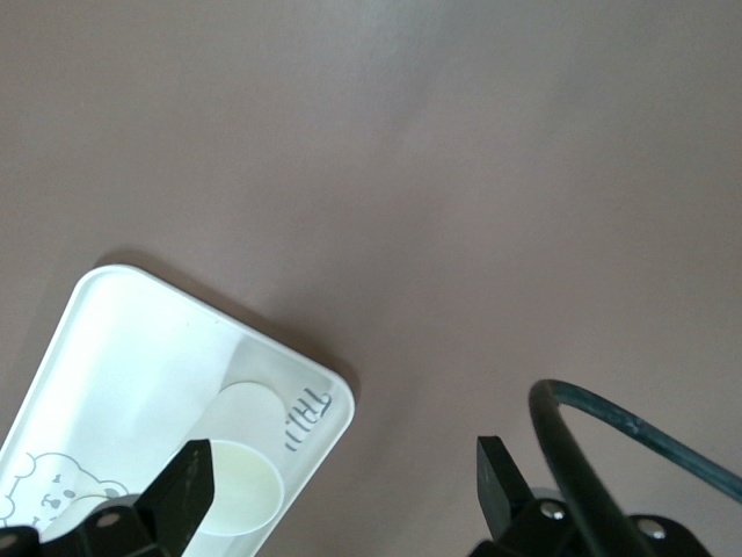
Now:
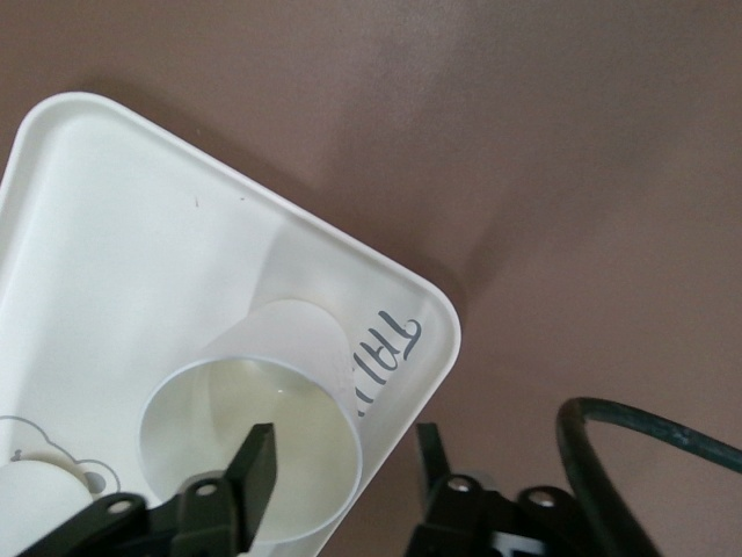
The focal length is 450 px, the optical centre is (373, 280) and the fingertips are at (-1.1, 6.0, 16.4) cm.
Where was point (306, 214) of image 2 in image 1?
[257, 334]
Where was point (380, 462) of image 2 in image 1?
[304, 482]
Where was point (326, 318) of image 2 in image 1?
[269, 393]
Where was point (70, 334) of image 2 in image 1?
[101, 404]
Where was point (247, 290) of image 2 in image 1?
[219, 376]
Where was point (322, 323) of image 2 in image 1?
[267, 399]
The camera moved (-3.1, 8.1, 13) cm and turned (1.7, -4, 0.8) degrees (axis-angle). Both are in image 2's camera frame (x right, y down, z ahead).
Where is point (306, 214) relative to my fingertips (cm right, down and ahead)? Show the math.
In image 1: (257, 334)
Lens distortion: small
Without the rotation = (257, 334) rotated by (-1.7, 4, -0.8) degrees = (290, 348)
Parallax in y = 348 - 214 = 134 px
Pixels from centre = 348 - 280 = 68 px
Depth = (focal length * move down - pixels from centre * move ahead) / parallax = (450 * 8.1 - 68 * 13) / 134 = (3645 - 884) / 134 = 2761 / 134 = 20.6 cm
Right of the camera = (x - centre x) * depth / focal length = (306 - 373) * 20.6 / 450 = -3.1 cm
Down from the camera = (y - centre y) * depth / focal length = (214 - 280) * 20.6 / 450 = -3.0 cm
From the fingertips = (right, down, depth) - fingertips = (-3.1, -3.0, 20.6) - (-1.1, 6.0, 16.4) = (-2.0, -9.0, 4.2) cm
Between the fingers? no
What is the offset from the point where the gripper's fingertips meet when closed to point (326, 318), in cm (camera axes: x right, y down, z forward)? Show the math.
In image 1: (269, 393)
Lens distortion: small
Without the rotation = (269, 393) rotated by (-1.7, 4, -0.8) degrees = (303, 407)
Parallax in y = 407 - 318 = 89 px
Pixels from centre = 407 - 280 = 127 px
Depth = (focal length * move down - pixels from centre * move ahead) / parallax = (450 * 8.1 - 127 * 13) / 89 = (3645 - 1651) / 89 = 1994 / 89 = 22.4 cm
Right of the camera = (x - centre x) * depth / focal length = (326 - 373) * 22.4 / 450 = -2.3 cm
Down from the camera = (y - centre y) * depth / focal length = (318 - 280) * 22.4 / 450 = 1.9 cm
From the fingertips = (right, down, depth) - fingertips = (-2.3, 1.9, 22.4) - (-1.1, 6.0, 16.4) = (-1.2, -4.1, 6.0) cm
Between the fingers? no
